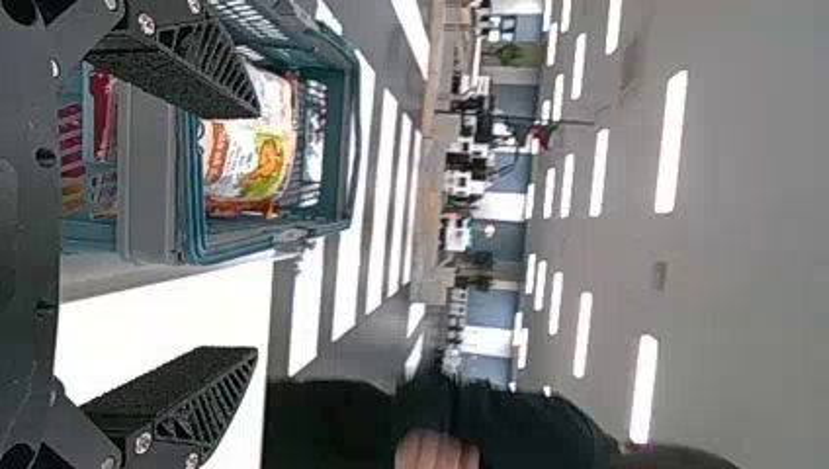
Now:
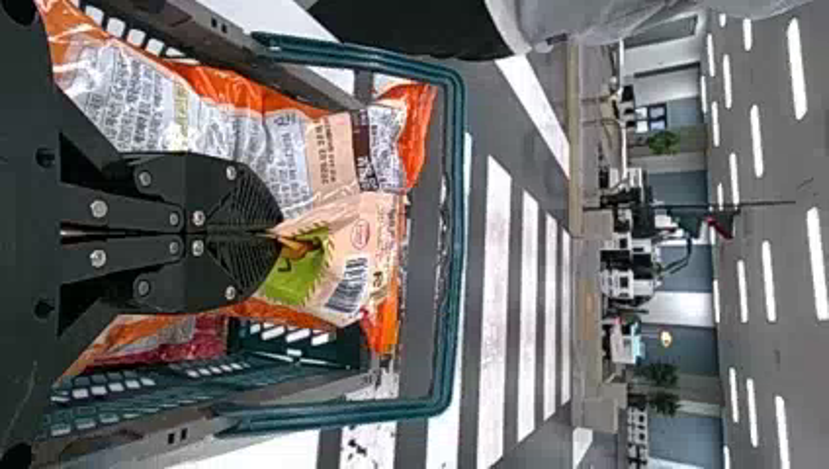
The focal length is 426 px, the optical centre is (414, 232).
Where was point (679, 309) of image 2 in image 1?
[501, 207]
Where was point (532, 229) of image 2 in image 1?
[390, 127]
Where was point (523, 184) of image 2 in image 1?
[385, 84]
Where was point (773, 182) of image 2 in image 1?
[583, 105]
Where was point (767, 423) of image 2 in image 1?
[549, 293]
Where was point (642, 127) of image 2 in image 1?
[494, 37]
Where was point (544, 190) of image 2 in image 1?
[403, 91]
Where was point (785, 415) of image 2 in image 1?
[561, 286]
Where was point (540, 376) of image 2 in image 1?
[387, 260]
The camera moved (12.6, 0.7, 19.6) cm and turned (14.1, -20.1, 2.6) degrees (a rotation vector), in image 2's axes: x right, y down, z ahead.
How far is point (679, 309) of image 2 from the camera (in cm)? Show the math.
In image 1: (501, 207)
Lens distortion: small
Corrected for the turn = (501, 207) rotated by (-14.1, 20.1, -2.6) degrees = (681, 310)
Shift in x = 681 - 679 = 2 px, too small to triangulate
Depth by eye ≈ 1290.6 cm
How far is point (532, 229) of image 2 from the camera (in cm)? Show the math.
In image 1: (390, 127)
Lens distortion: small
Corrected for the turn = (390, 127) rotated by (-14.1, 20.1, -2.6) degrees = (540, 231)
Shift in x = 540 - 532 = 8 px, too small to triangulate
Depth by eye ≈ 422.8 cm
